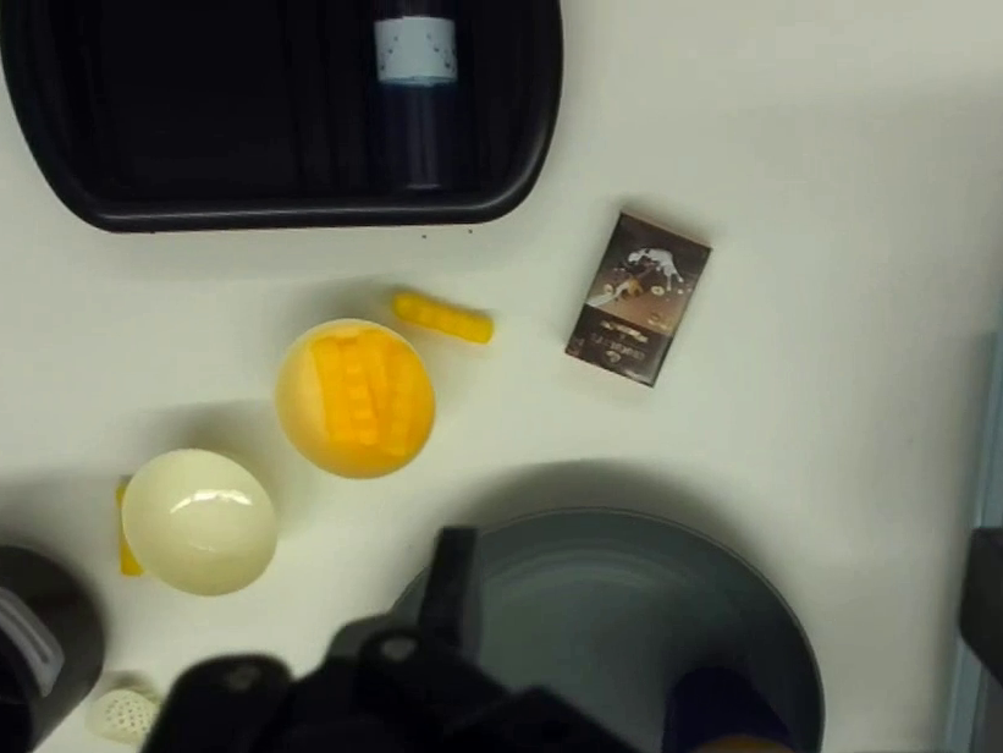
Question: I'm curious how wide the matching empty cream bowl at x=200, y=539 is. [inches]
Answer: 3.3 in.

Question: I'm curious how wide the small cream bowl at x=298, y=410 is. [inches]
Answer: 3.1 in.

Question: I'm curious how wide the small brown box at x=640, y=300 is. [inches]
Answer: 1.9 in.

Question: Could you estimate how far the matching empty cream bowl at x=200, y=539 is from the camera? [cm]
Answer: 49.0 cm.

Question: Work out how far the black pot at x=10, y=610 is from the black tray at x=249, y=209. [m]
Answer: 0.226 m.

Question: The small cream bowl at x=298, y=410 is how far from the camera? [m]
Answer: 0.445 m.

